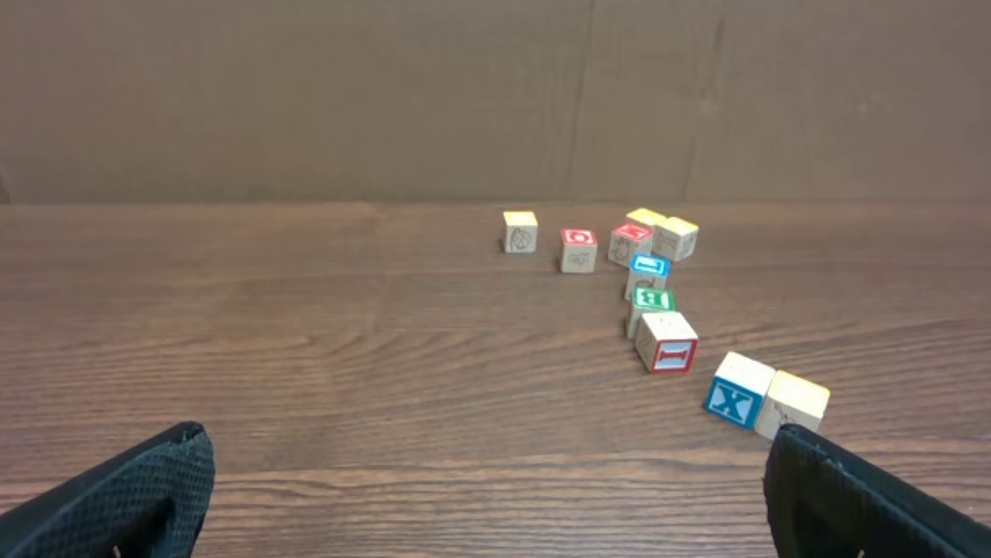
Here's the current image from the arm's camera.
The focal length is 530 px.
I need to move sideways to line up with the wooden block at pixel (x=742, y=380), and the move is 15.8 centimetres to the right.
Relative to the end effector, the yellow-faced cube at pixel (x=677, y=232) falls on the right.
The camera sees the wooden block at pixel (x=742, y=380) at a depth of 31.8 centimetres.
